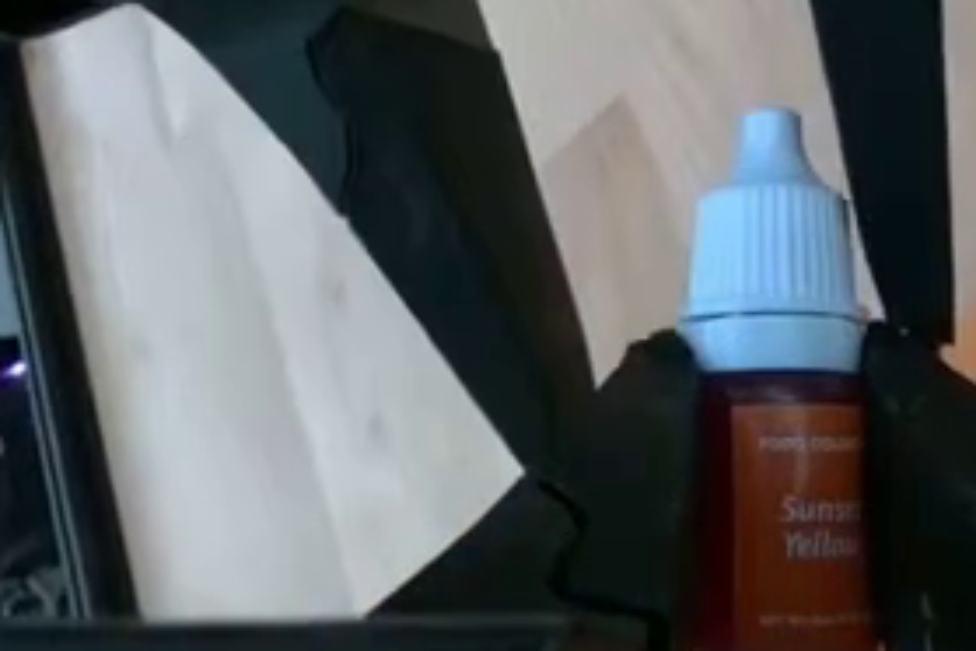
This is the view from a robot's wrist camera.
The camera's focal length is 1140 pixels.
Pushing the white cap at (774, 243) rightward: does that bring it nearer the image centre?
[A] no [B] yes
[A] no
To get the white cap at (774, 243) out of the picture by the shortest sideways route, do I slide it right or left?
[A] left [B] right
[B] right
